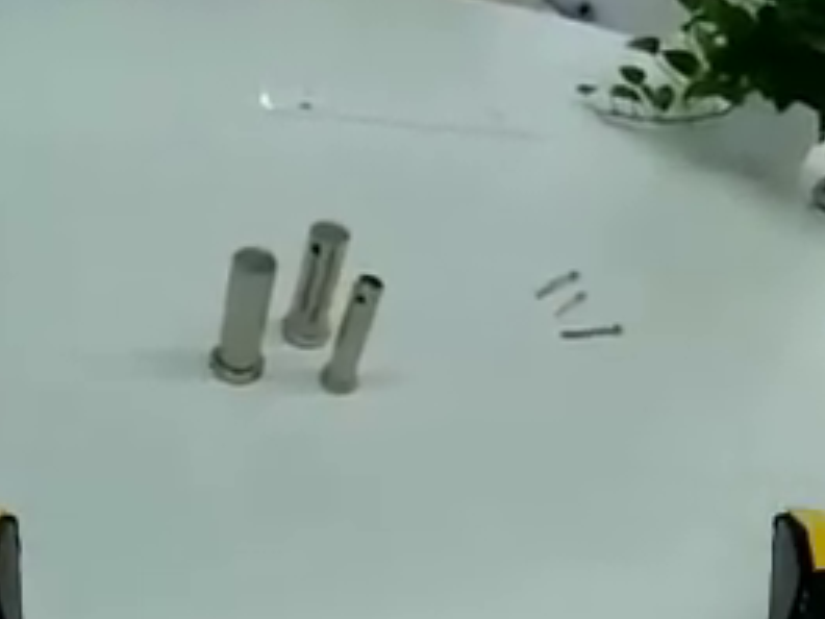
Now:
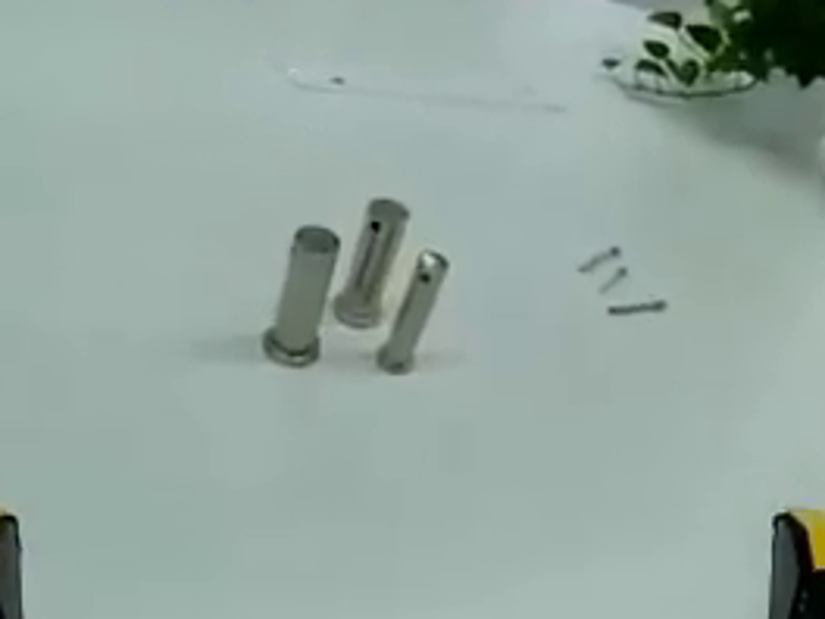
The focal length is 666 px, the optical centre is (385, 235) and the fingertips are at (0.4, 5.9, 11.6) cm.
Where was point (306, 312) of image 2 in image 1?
[248, 331]
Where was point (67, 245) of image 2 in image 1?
[32, 263]
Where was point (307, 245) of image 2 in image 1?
[247, 265]
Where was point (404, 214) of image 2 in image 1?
[345, 236]
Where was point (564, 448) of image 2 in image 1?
[509, 467]
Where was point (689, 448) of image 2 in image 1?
[643, 470]
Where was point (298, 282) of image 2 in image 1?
[238, 302]
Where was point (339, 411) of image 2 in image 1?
[287, 427]
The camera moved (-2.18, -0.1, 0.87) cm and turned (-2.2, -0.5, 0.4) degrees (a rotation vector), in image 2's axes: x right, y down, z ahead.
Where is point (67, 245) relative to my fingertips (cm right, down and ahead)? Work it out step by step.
Match in image 1: (32, 263)
Lens distortion: too large to triangulate
Depth by eye ≈ 31.6 cm
Right of the camera ≈ -16.5 cm
Down from the camera ≈ 0.5 cm
From the fingertips = (right, down, depth) - fingertips = (-16.5, 0.5, 31.6) - (0.4, 5.9, 11.6) = (-16.9, -5.4, 20.0) cm
Between the fingers? no
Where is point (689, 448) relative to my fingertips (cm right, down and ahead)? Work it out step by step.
Match in image 1: (643, 470)
Lens distortion: too large to triangulate
Depth by eye ≈ 31.7 cm
Right of the camera ≈ 16.2 cm
Down from the camera ≈ 11.4 cm
From the fingertips = (right, down, depth) - fingertips = (16.2, 11.4, 31.7) - (0.4, 5.9, 11.6) = (15.8, 5.5, 20.1) cm
Between the fingers? no
